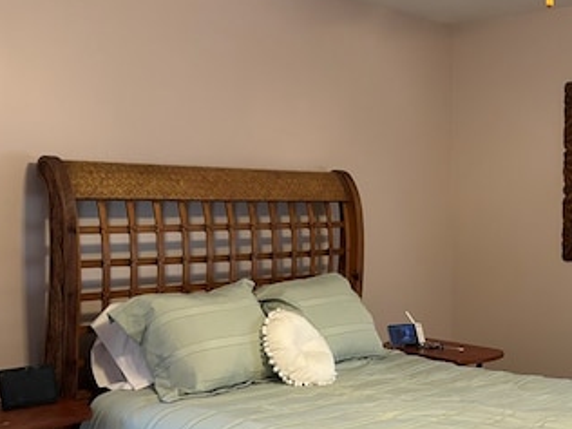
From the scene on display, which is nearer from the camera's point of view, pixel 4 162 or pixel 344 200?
pixel 4 162

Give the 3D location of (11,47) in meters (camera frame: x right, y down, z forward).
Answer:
(-0.98, -0.60, 3.22)

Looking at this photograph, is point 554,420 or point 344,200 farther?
point 344,200

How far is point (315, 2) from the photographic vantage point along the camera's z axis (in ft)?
13.8

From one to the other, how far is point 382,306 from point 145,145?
65.2 inches

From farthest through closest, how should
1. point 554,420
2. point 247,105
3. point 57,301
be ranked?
point 247,105
point 57,301
point 554,420

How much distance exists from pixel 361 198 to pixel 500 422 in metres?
2.05

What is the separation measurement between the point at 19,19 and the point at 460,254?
2.78 m

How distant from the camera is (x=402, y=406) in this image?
277cm

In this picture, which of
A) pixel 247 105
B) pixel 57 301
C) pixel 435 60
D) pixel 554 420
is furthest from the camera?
pixel 435 60

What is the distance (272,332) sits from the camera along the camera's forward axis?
10.5 ft

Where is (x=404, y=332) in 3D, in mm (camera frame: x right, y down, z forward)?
(566, 561, 4050)

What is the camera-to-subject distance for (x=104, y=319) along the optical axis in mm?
3161

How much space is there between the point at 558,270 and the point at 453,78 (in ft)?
4.19

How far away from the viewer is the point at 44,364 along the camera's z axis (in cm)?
318

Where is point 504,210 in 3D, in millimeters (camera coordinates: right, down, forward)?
(1220, -20, 4747)

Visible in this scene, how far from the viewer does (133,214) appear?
335cm

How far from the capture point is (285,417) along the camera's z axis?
103 inches

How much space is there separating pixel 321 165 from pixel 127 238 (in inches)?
45.9

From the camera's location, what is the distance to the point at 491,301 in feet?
15.7

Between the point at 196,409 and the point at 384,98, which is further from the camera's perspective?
the point at 384,98

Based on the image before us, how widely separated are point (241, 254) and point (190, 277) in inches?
10.4

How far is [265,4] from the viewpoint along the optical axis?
4.01 meters
